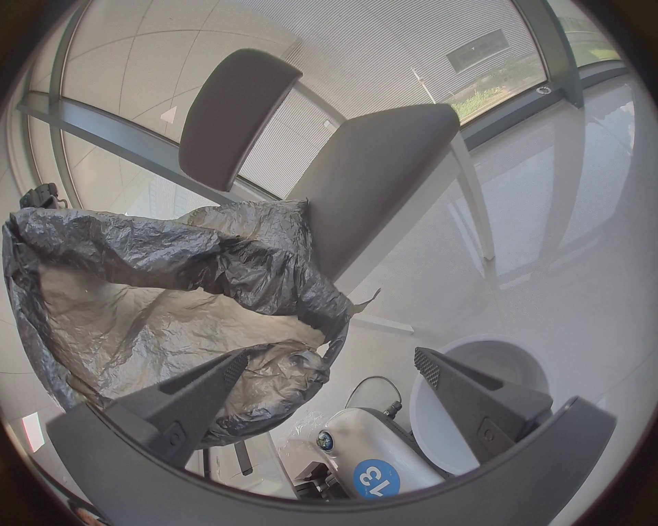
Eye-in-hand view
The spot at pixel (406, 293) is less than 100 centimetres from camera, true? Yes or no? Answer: Yes
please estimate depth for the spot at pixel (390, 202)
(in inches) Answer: 7.1 inches
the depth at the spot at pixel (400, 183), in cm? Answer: 17.1 centimetres
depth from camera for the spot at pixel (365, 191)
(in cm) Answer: 20.5 centimetres
